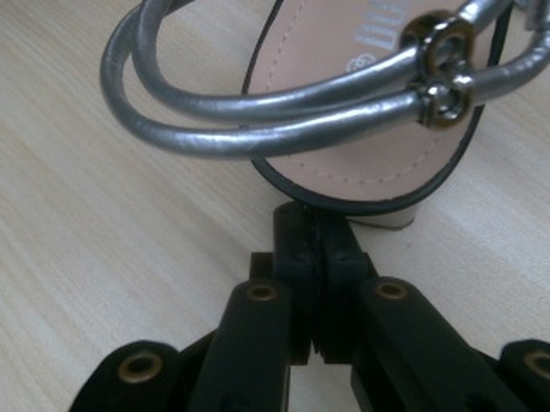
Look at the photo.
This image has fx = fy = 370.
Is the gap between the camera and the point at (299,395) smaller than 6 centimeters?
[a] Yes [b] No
b
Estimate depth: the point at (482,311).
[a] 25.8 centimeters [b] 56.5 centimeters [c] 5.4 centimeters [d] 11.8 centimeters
d
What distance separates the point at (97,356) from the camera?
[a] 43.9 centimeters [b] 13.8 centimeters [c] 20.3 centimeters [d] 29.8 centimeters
b
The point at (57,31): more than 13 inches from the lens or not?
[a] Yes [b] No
b
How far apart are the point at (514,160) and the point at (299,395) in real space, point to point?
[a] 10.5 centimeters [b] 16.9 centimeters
a
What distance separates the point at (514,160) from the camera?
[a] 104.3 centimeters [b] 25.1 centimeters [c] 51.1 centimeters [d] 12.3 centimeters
d
